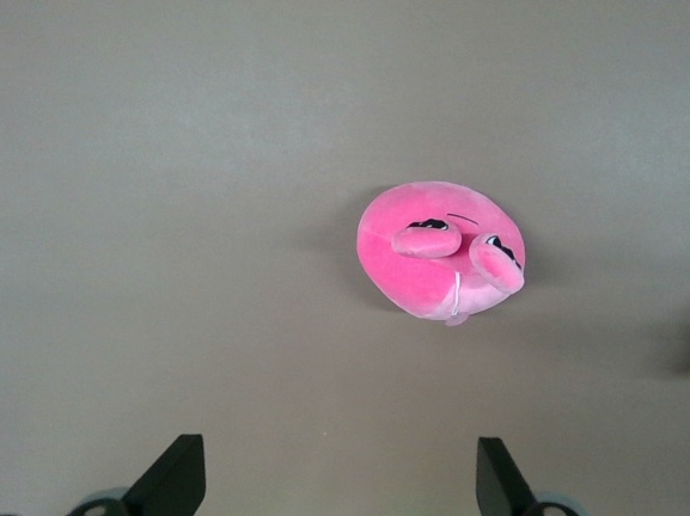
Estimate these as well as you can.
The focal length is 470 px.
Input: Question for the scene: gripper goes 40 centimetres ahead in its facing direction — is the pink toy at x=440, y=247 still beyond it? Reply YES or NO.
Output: NO
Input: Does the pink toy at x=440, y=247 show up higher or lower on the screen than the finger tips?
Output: Higher
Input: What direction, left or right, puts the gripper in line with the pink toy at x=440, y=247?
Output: Right
